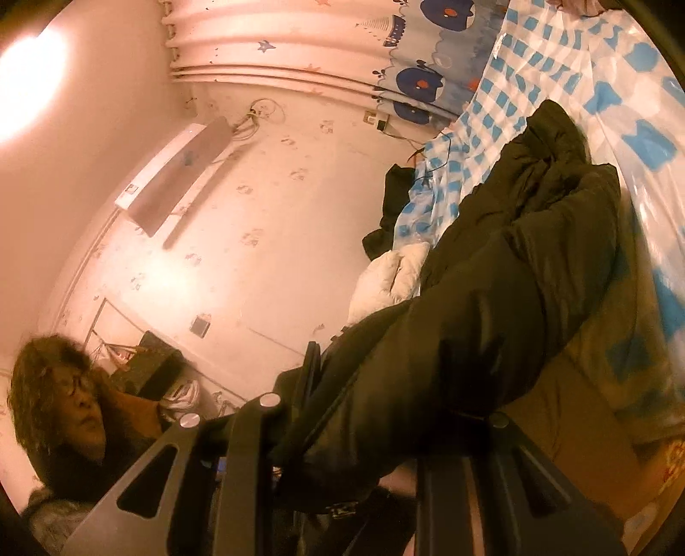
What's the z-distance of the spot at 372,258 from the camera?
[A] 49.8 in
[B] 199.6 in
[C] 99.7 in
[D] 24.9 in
[A] 49.8 in
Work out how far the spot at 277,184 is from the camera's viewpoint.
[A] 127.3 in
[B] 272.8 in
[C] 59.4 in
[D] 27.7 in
[C] 59.4 in
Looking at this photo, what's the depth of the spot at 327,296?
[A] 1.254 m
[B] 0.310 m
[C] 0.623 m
[A] 1.254 m
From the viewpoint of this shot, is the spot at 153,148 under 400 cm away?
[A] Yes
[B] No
[A] Yes
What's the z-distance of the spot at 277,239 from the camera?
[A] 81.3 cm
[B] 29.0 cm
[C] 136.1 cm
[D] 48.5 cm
[C] 136.1 cm
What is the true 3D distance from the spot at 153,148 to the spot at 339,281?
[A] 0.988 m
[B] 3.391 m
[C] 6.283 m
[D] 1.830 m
[D] 1.830 m
